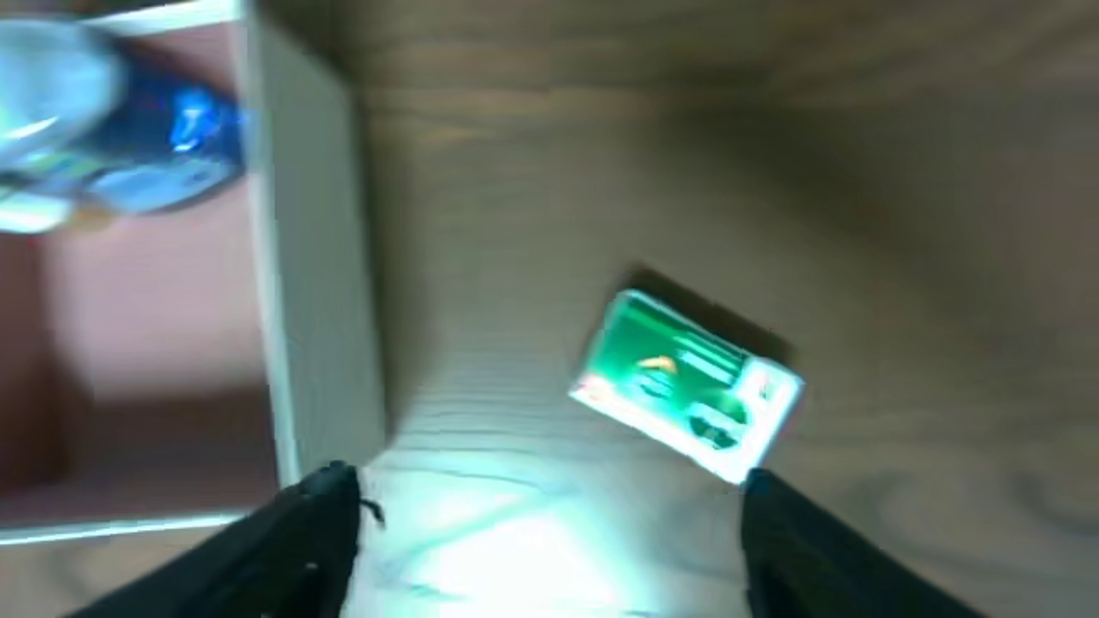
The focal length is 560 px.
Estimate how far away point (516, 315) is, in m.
0.28
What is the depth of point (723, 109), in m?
0.27
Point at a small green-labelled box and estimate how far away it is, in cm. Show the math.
Location: (670, 378)
Edge pixels: (594, 338), (775, 433)
Size in pixels = √((775 - 594)² + (433 - 338)²) = 204 px
Physical size ≈ 9.0 cm
Depth = focal length × physical size / size in pixels = 560 × 9.0 / 204 = 24.7 cm
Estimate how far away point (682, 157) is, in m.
0.27
